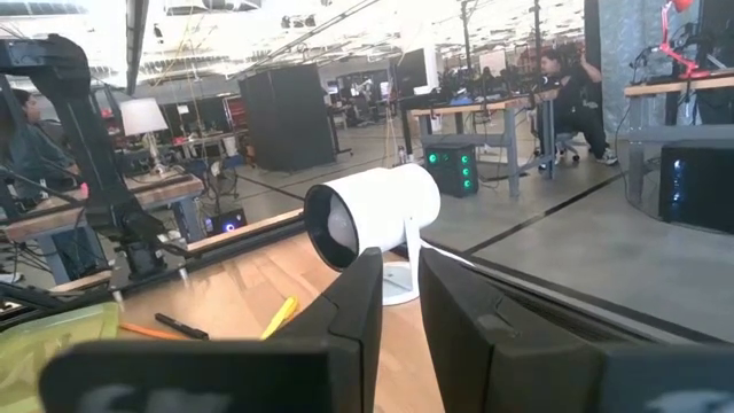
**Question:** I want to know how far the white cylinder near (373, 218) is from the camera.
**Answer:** The camera is 16.5 inches from the white cylinder near (373, 218).

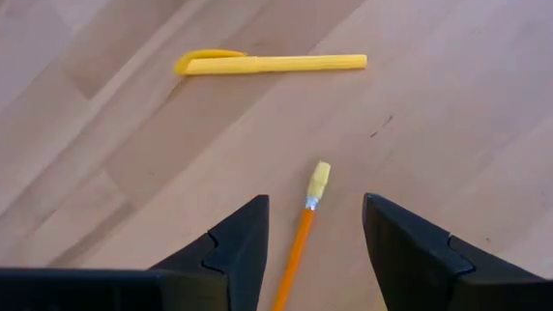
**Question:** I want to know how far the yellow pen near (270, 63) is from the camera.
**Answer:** The camera is 8.8 inches from the yellow pen near (270, 63).

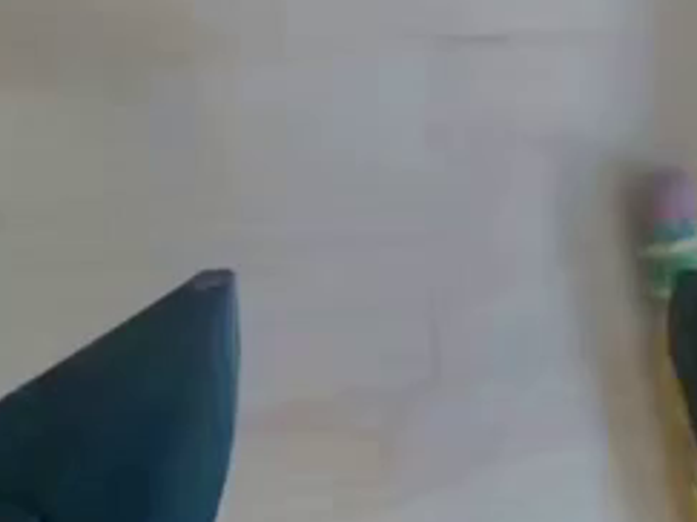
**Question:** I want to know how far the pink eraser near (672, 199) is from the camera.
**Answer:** The camera is 5.1 inches from the pink eraser near (672, 199).

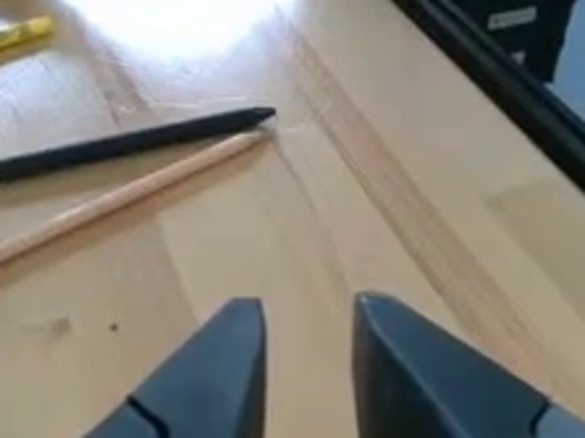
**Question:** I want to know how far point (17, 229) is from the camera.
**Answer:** The camera is 14.2 inches from point (17, 229).

